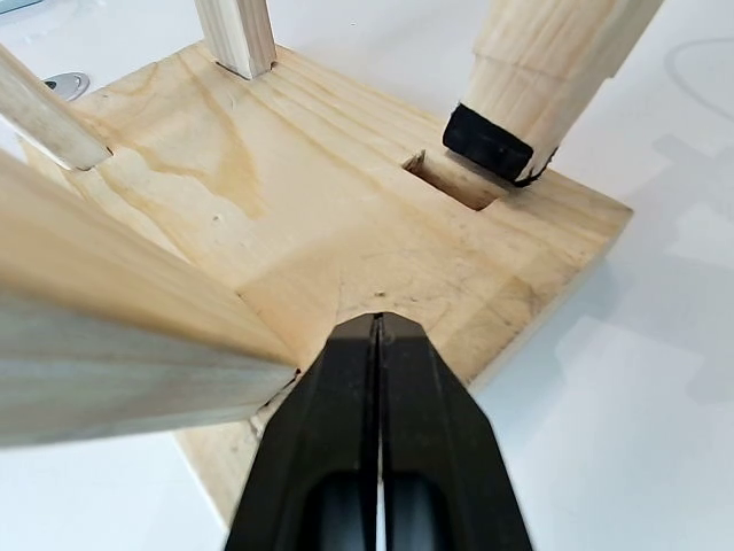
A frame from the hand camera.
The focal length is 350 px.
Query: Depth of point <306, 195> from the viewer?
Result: 0.144 meters
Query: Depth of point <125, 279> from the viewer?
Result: 0.061 meters
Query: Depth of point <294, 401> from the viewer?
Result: 0.064 meters
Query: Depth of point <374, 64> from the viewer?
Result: 0.241 meters
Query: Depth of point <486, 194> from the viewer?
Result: 0.137 meters
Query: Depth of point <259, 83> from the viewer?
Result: 0.195 meters
